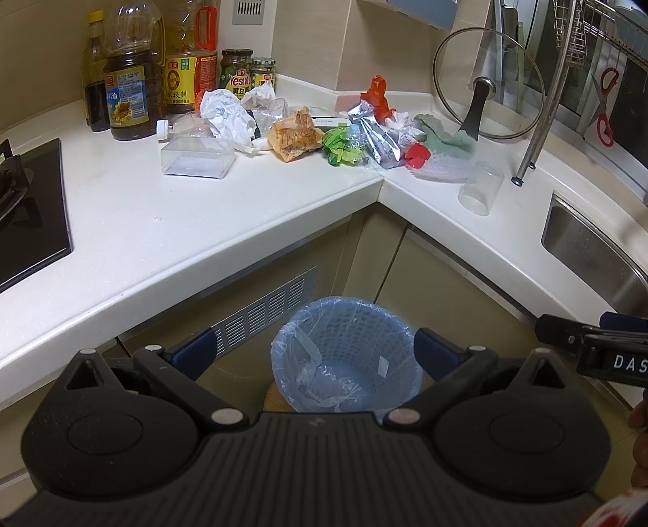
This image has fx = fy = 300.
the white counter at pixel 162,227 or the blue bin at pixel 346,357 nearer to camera The white counter
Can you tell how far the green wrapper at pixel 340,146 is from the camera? 15.2 inches
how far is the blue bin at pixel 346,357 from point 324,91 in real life 21.6 inches
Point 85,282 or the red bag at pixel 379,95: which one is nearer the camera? Point 85,282
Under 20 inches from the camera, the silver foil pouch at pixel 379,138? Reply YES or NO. YES
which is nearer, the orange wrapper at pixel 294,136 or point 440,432 Point 440,432
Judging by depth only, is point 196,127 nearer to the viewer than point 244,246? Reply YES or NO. NO
